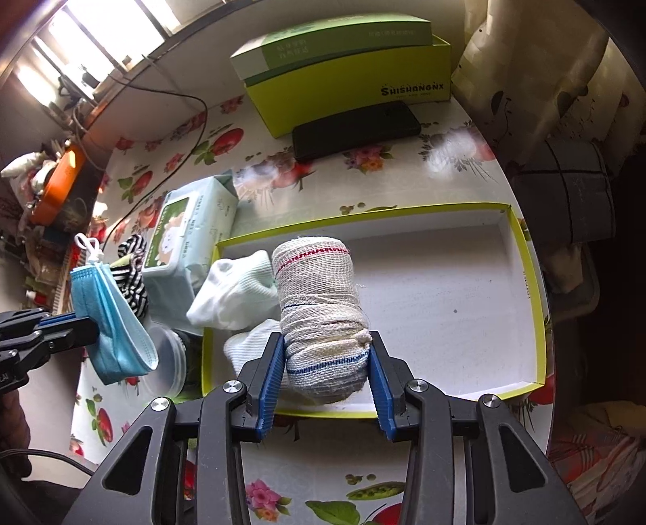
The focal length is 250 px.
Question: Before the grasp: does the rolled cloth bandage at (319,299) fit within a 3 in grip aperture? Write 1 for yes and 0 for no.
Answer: 1

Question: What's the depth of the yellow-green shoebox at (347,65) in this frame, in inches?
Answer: 8.7 in

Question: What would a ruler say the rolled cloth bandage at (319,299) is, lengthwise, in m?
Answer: 0.079 m

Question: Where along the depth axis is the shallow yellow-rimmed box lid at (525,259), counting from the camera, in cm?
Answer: 15.1 cm

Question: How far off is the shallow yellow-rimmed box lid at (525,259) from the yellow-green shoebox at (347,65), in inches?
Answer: 11.2 in

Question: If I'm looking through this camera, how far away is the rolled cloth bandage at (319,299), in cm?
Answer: 11.1 cm

